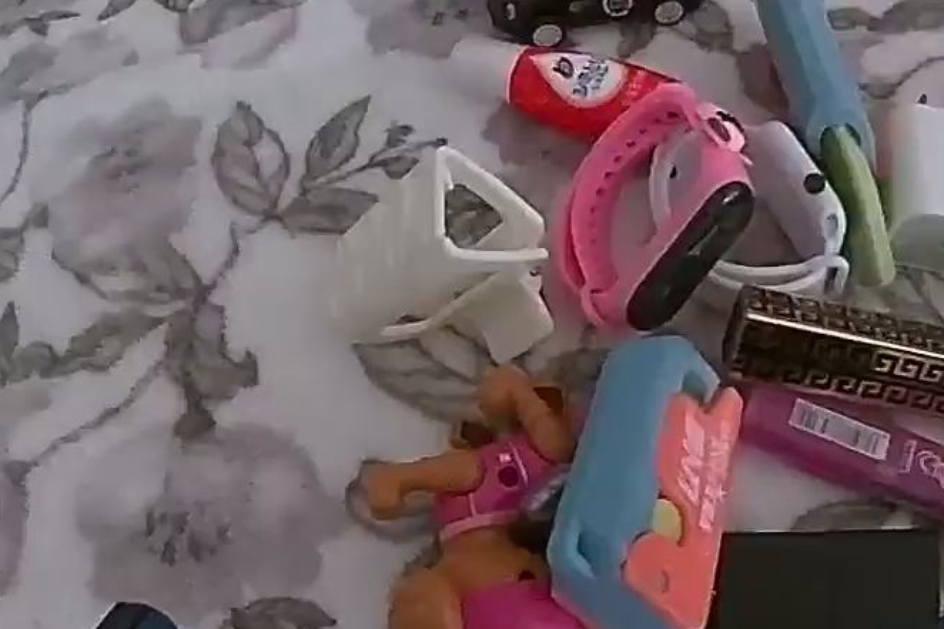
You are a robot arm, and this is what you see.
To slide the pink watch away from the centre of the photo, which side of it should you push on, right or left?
left

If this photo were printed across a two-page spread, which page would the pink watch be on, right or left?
right

